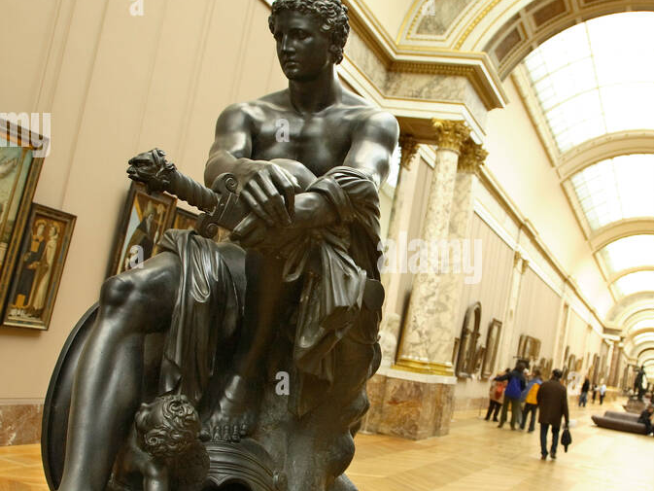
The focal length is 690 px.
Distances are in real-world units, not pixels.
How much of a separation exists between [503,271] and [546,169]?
4882 mm

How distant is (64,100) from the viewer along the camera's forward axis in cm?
697

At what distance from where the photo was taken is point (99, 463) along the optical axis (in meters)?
1.86

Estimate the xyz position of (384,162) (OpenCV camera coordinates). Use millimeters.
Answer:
(219, -300, 2572)

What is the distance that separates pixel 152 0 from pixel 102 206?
2.25m

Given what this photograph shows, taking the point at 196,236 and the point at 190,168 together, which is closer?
the point at 196,236

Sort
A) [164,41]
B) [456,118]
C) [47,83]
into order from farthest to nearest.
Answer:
[456,118] > [164,41] > [47,83]

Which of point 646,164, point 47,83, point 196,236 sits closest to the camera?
point 196,236

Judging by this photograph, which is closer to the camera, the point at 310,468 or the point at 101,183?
the point at 310,468

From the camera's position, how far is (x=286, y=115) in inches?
111

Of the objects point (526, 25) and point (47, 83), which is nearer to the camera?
point (47, 83)

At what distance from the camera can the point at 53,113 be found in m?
6.87

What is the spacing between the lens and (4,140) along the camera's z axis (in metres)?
6.37

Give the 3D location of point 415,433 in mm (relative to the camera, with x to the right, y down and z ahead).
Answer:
(1541, 3264, 11692)

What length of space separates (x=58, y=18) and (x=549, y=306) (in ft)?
86.4

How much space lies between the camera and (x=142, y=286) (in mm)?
2075

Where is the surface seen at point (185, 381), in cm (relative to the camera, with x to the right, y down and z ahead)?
(-42, 41, 214)

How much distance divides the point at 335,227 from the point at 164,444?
875 mm

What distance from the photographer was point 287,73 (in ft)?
9.17

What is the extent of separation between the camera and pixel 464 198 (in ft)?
44.1

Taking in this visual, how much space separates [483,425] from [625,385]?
204ft

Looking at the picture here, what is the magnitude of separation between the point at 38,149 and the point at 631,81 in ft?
64.0

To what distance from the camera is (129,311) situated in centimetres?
204
